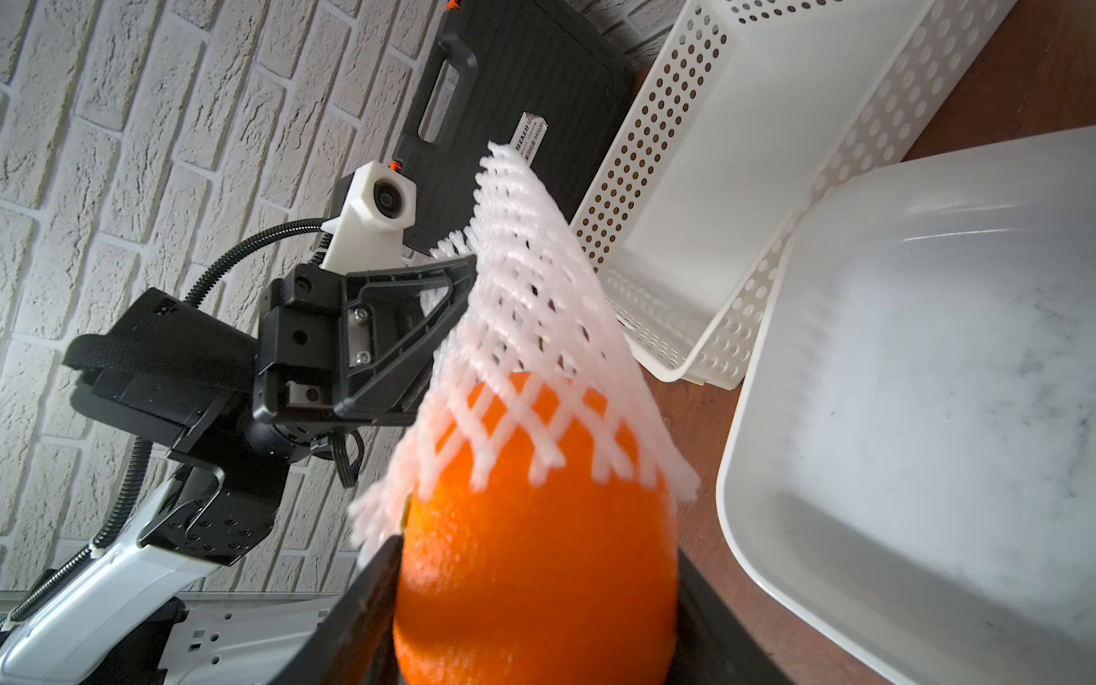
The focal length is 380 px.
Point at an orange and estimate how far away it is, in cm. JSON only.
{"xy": [538, 595], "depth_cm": 6.5}
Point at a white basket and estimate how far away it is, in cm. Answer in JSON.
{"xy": [785, 98], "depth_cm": 36.2}
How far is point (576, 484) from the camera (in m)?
0.071
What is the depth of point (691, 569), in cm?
7.9
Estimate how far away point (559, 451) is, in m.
0.073
